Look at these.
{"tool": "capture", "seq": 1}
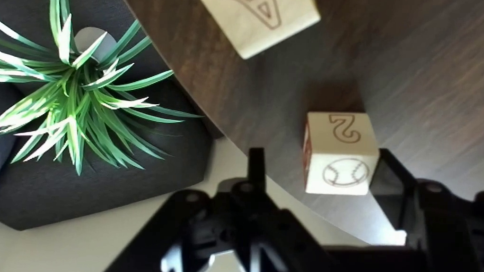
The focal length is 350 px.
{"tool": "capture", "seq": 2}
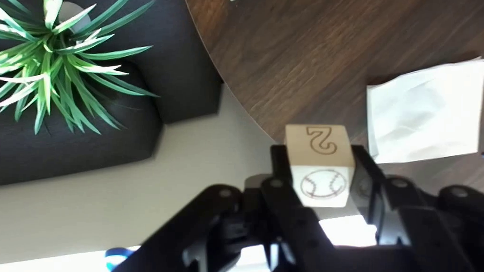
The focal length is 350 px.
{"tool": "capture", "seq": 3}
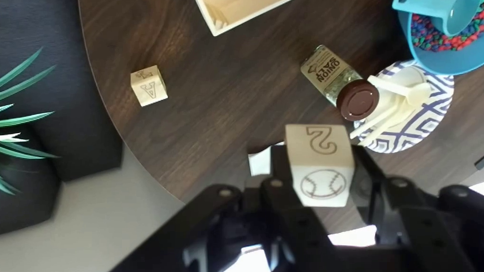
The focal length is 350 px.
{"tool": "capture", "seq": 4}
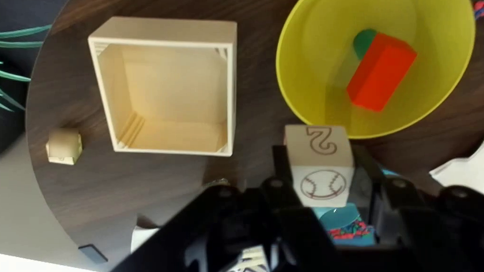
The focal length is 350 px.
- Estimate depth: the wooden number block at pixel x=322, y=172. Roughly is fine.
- 0.15 m
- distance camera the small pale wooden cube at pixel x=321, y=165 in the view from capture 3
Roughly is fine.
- 0.15 m
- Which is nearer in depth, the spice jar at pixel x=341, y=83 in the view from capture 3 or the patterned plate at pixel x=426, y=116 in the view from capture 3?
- the spice jar
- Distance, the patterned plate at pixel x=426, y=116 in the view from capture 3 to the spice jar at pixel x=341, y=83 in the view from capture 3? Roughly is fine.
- 0.20 m
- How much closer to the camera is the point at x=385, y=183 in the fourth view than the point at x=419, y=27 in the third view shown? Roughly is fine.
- 0.28 m
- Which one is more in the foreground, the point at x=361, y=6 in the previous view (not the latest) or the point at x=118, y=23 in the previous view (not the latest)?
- the point at x=118, y=23 in the previous view (not the latest)
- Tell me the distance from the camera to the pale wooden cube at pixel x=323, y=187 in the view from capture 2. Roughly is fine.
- 0.15 m
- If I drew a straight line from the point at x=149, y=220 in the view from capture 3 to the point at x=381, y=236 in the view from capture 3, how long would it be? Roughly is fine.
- 1.05 m
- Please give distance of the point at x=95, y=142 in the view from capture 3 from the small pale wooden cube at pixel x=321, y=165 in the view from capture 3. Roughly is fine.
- 1.16 m
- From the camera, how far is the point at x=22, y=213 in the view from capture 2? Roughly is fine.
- 1.11 m
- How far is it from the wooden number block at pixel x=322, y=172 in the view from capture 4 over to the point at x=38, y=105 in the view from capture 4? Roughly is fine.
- 0.41 m
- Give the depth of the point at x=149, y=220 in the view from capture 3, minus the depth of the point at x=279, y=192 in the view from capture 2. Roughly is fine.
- 0.97 m
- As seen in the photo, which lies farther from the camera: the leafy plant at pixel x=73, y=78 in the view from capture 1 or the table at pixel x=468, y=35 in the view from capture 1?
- the leafy plant
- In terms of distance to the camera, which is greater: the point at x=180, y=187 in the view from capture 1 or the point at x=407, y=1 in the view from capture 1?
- the point at x=180, y=187 in the view from capture 1
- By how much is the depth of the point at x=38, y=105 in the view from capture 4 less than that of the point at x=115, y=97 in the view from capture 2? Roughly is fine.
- 0.50 m
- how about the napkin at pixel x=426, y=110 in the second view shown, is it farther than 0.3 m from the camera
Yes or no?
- yes
